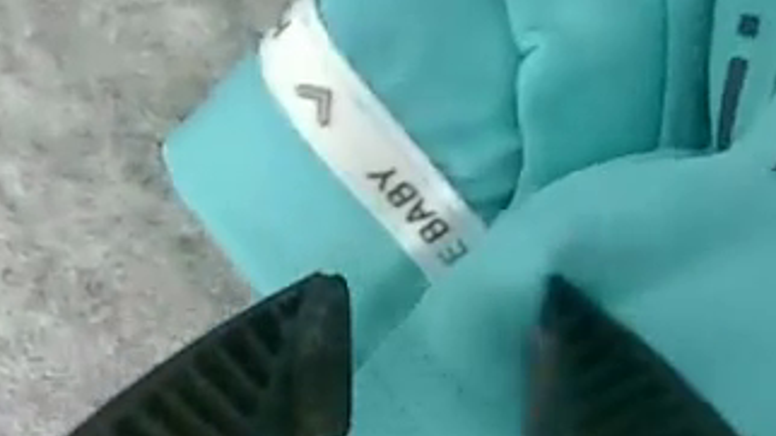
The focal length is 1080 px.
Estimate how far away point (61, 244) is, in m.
0.194
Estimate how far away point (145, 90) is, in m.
0.179
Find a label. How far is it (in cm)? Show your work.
Location: (369, 155)
Endpoints: (279, 27), (453, 264)
Size in pixels = √((453 − 279)² + (264 − 27)²) = 294 px
Real size ≈ 3.6 cm
Distance from the camera = focal length × real size / size in pixels = 1080 × 3.6 / 294 = 13.2 cm
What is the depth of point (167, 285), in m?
0.197
